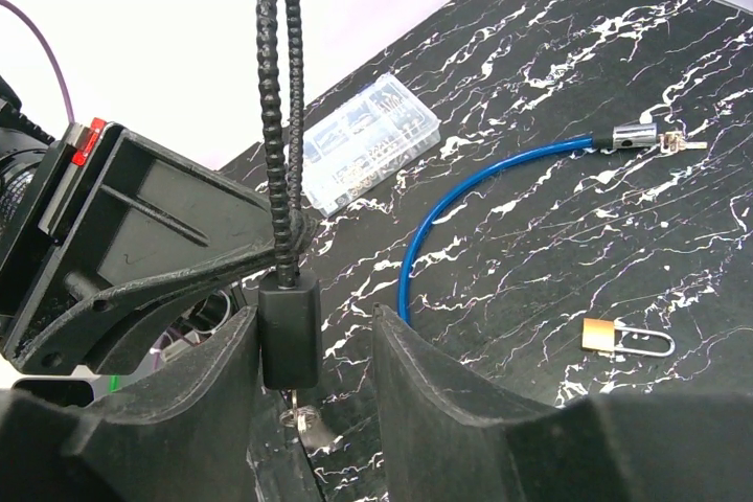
Q: Is the brass padlock at (601, 335) sitting left or right of the fingertips?
A: Right
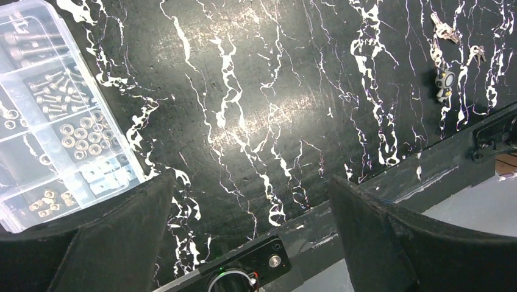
Q: Is the parts box at (55, 109) sitting left or right of the fingertips?
A: Left
